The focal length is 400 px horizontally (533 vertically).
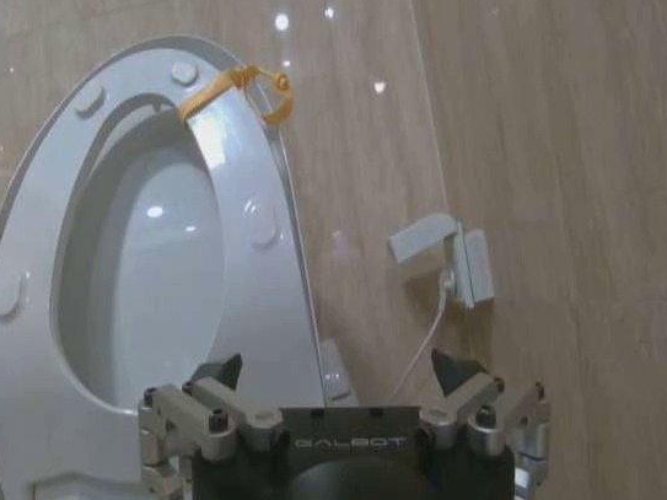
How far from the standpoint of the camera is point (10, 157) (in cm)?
80.7

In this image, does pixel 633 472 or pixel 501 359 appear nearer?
pixel 633 472

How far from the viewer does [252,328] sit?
1.361 ft

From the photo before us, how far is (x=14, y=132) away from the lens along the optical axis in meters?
0.812

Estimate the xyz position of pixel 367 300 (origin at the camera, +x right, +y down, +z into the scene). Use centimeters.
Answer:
(6.7, 7.4, 79.1)

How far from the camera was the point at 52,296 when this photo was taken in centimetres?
43.9

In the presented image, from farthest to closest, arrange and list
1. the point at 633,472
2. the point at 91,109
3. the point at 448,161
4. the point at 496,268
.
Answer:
the point at 448,161 → the point at 496,268 → the point at 91,109 → the point at 633,472

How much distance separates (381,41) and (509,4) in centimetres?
36.3

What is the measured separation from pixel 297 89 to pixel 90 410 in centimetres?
59.2

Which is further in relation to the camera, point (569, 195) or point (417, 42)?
point (417, 42)

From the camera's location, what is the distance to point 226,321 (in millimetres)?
420

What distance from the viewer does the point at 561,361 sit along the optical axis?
0.498m

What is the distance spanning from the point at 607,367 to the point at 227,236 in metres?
0.416

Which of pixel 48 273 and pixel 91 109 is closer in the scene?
pixel 48 273

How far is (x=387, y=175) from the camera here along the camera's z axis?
2.657 feet

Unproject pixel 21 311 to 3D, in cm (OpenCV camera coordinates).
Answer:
(-34.9, 5.2, 43.1)

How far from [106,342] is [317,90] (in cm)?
54.4

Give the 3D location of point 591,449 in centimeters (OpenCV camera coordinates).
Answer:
(29.5, 17.1, 46.0)

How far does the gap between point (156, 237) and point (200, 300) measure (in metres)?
0.094

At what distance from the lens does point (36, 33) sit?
0.831 m

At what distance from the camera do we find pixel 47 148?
50.0 centimetres

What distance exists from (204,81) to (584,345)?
0.515 metres

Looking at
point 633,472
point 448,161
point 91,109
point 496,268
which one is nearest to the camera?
point 633,472
